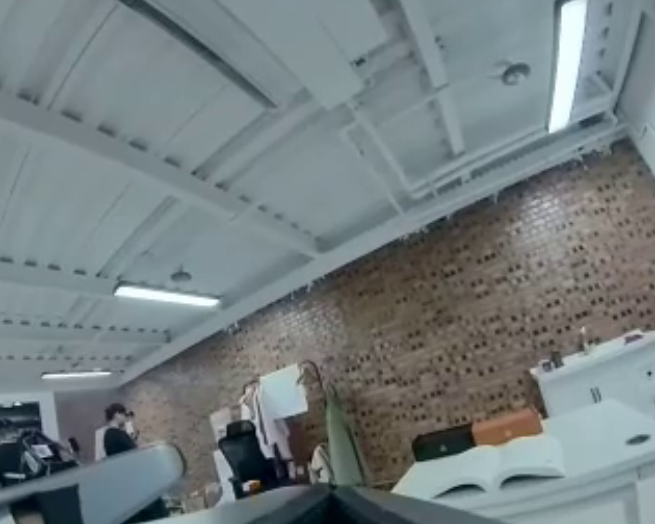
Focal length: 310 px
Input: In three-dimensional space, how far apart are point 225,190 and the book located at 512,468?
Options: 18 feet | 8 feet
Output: 8 feet
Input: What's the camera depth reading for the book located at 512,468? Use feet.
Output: 2 feet.
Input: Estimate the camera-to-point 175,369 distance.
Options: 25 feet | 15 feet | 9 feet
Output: 15 feet
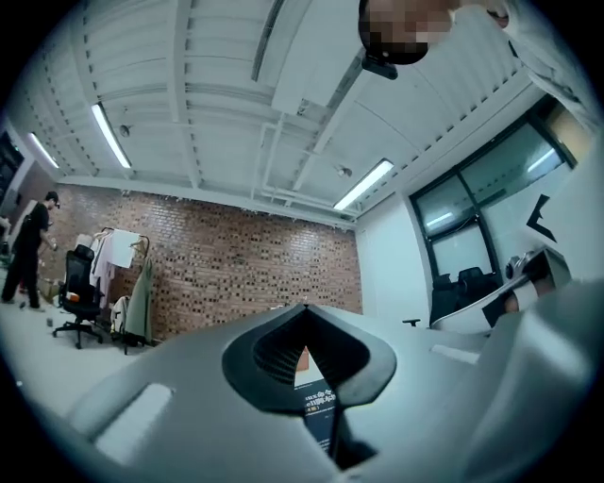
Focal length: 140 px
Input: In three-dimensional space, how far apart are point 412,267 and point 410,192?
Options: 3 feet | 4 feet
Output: 4 feet
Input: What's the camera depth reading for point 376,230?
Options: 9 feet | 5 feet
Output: 9 feet
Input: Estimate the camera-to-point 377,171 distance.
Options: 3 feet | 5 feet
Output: 5 feet
